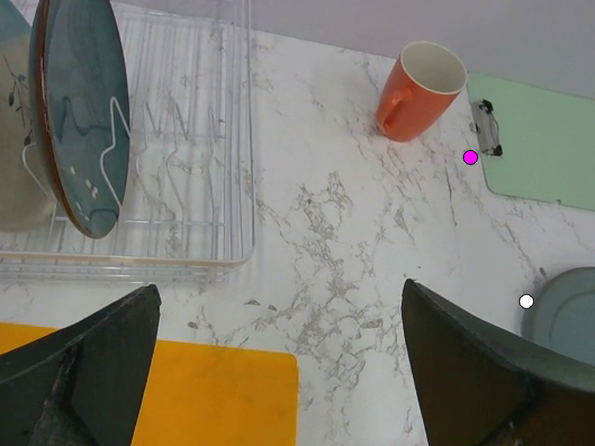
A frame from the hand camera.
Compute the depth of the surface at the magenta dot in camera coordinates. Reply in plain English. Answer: Estimated at 0.599 metres.
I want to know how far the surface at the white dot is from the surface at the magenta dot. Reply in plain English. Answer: 0.201 metres
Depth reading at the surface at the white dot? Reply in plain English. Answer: 0.512 metres, roughly.
